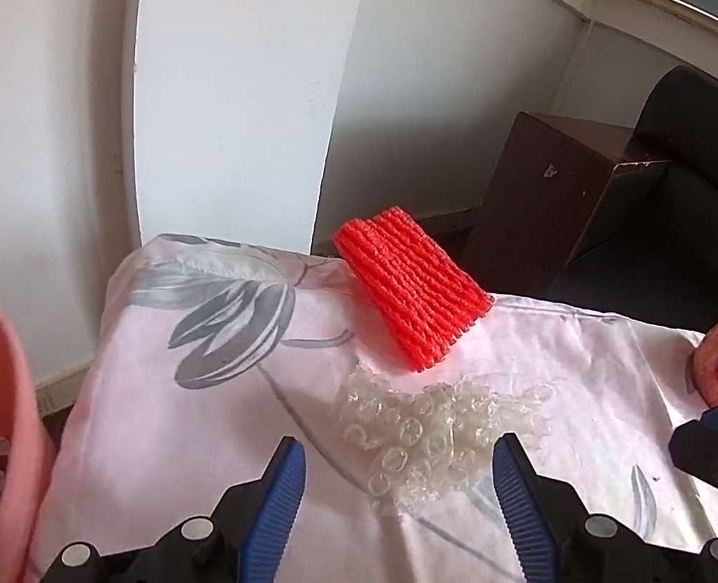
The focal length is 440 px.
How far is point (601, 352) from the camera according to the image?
26.9 centimetres

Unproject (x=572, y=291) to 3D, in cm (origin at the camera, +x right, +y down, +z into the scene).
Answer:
(33.0, -0.5, 62.2)

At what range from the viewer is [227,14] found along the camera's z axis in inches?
15.27

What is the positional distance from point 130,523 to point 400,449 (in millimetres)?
117

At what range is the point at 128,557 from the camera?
7.0 centimetres

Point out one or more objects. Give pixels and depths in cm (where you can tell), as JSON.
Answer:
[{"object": "red foam net sleeve", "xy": [412, 295]}, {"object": "crumpled clear bubble wrap", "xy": [441, 427]}, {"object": "dark wooden cabinet", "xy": [554, 195], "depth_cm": 60.8}, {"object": "flowered cloth", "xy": [334, 562], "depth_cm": 15.1}]

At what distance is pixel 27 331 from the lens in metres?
0.541

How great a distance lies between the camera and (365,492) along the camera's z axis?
0.587 feet

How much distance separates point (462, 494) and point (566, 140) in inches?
22.03

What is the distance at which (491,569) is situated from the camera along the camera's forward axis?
6.17 inches

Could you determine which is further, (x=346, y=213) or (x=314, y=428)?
(x=346, y=213)

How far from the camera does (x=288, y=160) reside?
1.881 ft

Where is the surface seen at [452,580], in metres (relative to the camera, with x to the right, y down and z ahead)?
(0.037, 0.121, 0.151)

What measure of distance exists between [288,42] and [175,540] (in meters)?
0.520

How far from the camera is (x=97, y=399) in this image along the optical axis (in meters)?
0.173

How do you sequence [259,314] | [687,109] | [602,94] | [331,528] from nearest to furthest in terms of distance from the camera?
[331,528] → [259,314] → [687,109] → [602,94]

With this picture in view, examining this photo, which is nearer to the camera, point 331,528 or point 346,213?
point 331,528

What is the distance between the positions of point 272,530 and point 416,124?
40.74 inches
